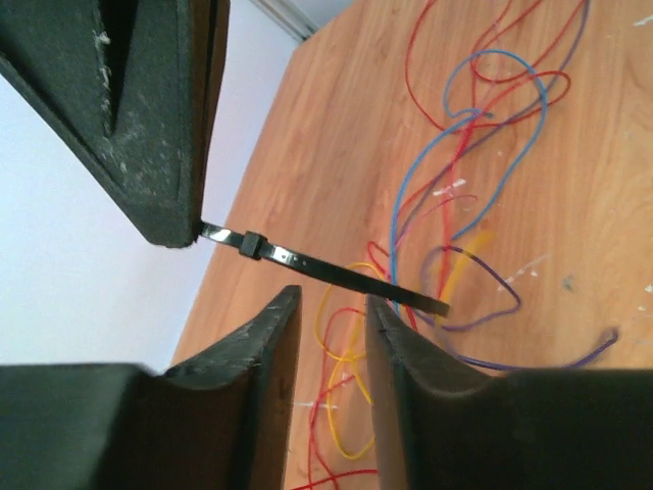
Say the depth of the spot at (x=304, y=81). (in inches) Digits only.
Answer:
23.9
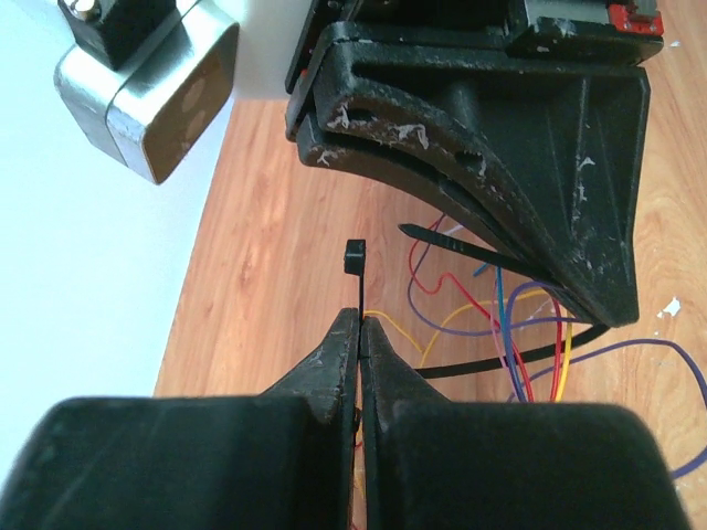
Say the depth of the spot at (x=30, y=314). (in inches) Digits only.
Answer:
18.5
